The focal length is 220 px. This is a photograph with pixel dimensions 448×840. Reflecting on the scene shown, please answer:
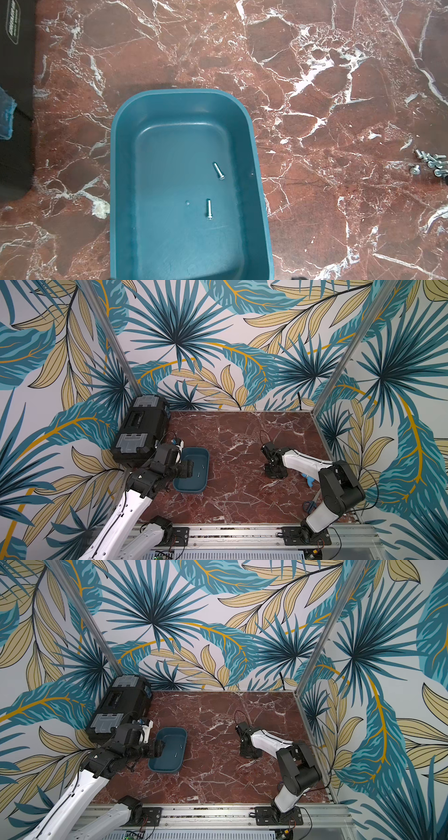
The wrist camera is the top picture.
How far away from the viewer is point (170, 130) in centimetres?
31.8

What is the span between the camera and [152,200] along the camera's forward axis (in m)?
0.28

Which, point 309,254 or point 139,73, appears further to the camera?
point 139,73

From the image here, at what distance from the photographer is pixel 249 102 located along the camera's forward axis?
0.37m

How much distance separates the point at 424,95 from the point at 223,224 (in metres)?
0.43

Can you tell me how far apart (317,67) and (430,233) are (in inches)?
11.77

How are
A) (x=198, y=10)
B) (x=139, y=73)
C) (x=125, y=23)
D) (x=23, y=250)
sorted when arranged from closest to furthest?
1. (x=23, y=250)
2. (x=139, y=73)
3. (x=125, y=23)
4. (x=198, y=10)

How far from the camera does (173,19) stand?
0.39m

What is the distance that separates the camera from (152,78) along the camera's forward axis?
343 millimetres

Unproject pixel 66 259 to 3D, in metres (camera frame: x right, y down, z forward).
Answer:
(-0.191, 0.136, 0.245)

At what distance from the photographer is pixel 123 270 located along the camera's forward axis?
0.22m

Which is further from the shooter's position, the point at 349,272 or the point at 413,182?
the point at 413,182

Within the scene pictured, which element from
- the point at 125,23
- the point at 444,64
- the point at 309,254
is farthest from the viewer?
the point at 444,64

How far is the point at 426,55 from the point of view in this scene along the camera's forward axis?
47.6cm

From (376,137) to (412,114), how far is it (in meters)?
0.09

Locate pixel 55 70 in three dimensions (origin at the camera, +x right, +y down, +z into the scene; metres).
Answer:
(-0.246, -0.095, 0.315)

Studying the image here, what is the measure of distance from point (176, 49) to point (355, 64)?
0.32 metres

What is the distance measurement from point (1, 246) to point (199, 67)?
1.128ft

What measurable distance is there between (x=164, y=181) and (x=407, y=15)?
0.56 metres

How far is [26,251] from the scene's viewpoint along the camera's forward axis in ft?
0.78

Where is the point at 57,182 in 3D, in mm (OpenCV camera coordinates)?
(-217, 52, 269)

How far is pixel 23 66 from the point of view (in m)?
0.28

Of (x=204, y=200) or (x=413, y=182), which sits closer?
(x=204, y=200)
